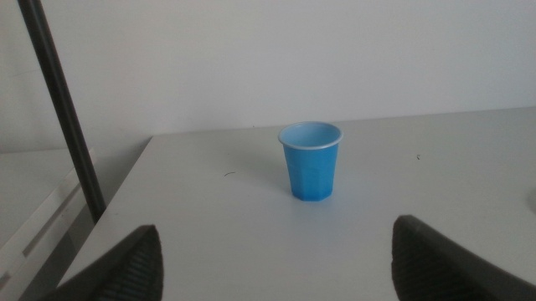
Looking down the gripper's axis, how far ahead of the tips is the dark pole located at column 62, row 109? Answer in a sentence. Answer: Moving straight along its axis, the tool tip reaches the level of the dark pole located at column 62, row 109 after 28.8 cm.
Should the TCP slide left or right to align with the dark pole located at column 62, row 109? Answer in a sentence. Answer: To grasp the dark pole located at column 62, row 109, the jaws have to slide left.
